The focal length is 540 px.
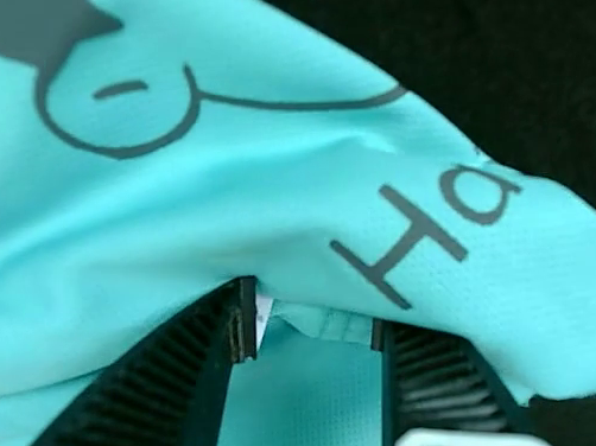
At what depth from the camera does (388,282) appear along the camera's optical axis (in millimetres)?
101

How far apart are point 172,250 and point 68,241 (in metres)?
0.024

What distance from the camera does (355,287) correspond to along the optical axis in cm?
10.6

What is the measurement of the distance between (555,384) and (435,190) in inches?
1.80

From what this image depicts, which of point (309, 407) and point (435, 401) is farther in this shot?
point (309, 407)

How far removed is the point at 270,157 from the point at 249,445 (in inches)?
3.07

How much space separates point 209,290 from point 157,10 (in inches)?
2.33

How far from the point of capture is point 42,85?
0.356ft

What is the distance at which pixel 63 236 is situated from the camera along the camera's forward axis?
0.391 feet

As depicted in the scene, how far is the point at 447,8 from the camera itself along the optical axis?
0.352 ft

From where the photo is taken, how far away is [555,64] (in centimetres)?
11.3

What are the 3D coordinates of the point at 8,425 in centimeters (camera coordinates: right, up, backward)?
(-7.4, -5.2, -13.9)

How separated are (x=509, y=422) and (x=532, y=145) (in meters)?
0.063

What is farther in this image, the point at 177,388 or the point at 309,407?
the point at 309,407

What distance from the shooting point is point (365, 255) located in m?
0.102

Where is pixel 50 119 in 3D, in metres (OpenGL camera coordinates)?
(-0.051, 0.021, -0.111)

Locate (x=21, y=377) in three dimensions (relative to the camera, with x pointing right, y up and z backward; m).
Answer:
(-0.066, -0.037, -0.130)

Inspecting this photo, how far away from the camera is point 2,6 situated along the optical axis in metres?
0.100

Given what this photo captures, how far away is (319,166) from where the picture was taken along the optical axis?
108 millimetres

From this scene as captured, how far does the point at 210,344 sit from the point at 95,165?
0.149 ft
